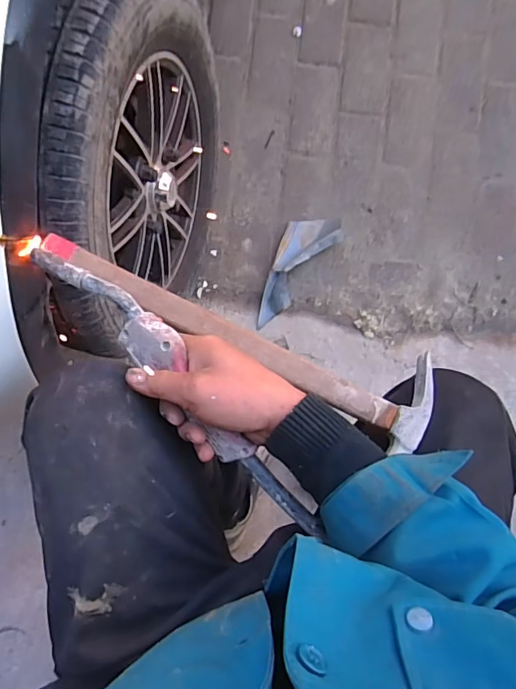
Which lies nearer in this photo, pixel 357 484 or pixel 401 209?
pixel 357 484

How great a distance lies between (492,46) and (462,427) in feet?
3.17

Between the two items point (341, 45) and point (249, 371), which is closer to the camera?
point (249, 371)

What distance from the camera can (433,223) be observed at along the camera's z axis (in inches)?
40.49

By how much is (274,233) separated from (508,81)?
57.9 cm

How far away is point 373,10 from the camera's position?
1.12m

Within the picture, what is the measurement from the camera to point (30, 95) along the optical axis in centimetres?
42.1

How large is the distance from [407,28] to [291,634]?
47.93 inches

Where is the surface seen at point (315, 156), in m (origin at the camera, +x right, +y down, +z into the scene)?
(0.123, -0.379, 1.071)

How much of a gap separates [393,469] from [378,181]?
2.636ft

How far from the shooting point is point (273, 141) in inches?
42.40

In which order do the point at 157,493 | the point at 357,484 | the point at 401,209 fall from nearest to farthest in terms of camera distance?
the point at 357,484 < the point at 157,493 < the point at 401,209

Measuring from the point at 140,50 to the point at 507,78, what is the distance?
0.83 metres

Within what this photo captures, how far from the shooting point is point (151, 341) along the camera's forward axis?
0.41 metres

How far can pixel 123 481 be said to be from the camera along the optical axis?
0.40 metres

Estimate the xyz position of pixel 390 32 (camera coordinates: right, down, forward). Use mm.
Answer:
(280, -638, 1108)

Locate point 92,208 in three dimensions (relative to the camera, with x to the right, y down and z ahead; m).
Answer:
(-0.185, -0.146, 0.574)

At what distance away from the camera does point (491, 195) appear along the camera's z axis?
103.8 cm

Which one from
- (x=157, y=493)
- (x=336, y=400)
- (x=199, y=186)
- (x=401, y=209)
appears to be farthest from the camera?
(x=401, y=209)

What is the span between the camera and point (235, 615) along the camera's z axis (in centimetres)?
31.2

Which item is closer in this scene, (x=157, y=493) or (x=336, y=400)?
(x=157, y=493)

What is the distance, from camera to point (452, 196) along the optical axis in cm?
103.4

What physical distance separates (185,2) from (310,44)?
0.50 meters
